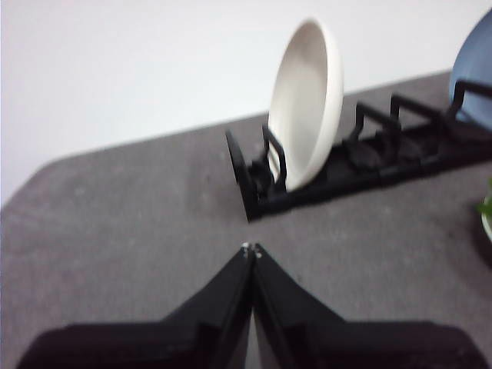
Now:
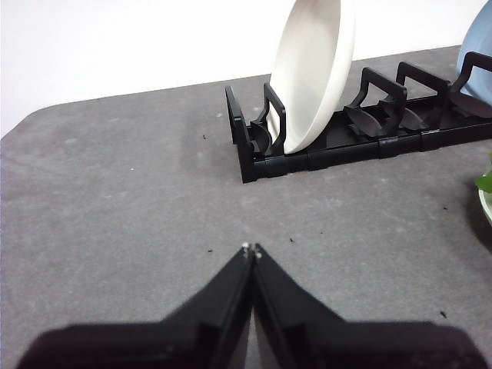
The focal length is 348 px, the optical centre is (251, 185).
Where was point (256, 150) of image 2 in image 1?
[259, 189]
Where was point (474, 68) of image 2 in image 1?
[466, 92]
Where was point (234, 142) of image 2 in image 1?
[237, 182]
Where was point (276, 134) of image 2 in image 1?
[277, 171]
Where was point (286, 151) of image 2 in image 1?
[288, 189]
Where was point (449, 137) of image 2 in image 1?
[448, 163]
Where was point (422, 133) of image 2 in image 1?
[421, 161]
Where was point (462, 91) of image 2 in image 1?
[457, 116]
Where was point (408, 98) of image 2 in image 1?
[404, 127]
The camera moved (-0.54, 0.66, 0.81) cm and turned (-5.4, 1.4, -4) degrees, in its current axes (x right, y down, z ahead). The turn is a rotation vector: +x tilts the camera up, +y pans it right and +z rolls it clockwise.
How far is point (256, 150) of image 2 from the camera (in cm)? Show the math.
Match in image 1: (259, 189)
Lens distortion: small
Corrected for the turn = (259, 189) rotated by (5.4, -1.4, 4) degrees = (251, 156)
Shift in y = 156 - 150 = 6 px, too small to triangulate
Estimated depth: about 43.5 cm
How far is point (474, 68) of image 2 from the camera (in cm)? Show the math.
Match in image 1: (466, 92)
Lens distortion: small
Corrected for the turn = (466, 92) rotated by (5.4, -1.4, 4) degrees = (467, 73)
Shift in x = 467 - 474 = -7 px, too small to triangulate
Estimated depth: about 48.1 cm
